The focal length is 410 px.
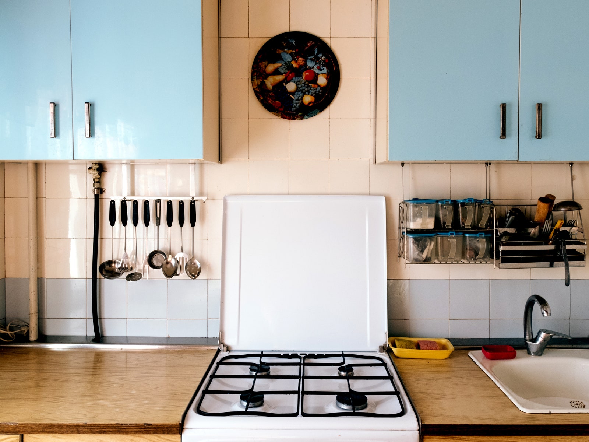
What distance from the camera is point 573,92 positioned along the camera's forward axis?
4.81 ft

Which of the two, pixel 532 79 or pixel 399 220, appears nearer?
pixel 532 79

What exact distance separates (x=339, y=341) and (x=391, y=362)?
23cm

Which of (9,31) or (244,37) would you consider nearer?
(9,31)

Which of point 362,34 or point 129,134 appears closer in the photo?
point 129,134

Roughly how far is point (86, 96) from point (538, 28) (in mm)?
1625

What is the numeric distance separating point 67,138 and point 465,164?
1.61m

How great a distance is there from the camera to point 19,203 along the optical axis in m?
1.86

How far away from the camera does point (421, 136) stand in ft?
4.86

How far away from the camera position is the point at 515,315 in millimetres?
1848

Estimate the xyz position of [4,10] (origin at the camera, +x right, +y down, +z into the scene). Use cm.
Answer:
(-104, -75, 147)

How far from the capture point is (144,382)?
145cm

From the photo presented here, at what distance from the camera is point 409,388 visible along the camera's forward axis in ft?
4.63

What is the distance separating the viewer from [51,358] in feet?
5.49

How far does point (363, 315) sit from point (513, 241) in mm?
666

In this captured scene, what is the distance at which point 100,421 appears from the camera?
1213 mm

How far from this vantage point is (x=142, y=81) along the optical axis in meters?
1.47

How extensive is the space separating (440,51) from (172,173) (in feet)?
3.90

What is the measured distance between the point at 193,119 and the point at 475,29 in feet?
3.46

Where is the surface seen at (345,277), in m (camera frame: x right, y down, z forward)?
(0.22, 0.24, 1.76)

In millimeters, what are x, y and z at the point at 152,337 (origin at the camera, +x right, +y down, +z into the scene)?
(-640, 527, 1863)
